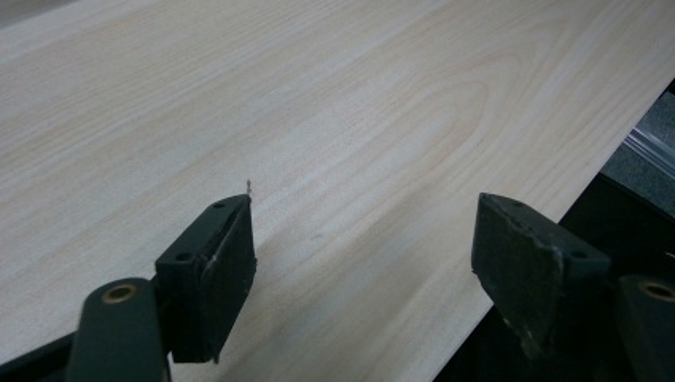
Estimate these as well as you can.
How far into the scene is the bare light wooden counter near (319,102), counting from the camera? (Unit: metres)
0.146
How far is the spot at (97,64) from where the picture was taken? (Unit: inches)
5.5
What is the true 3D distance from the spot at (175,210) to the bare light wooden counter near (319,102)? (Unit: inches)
2.8
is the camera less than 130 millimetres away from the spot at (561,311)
yep
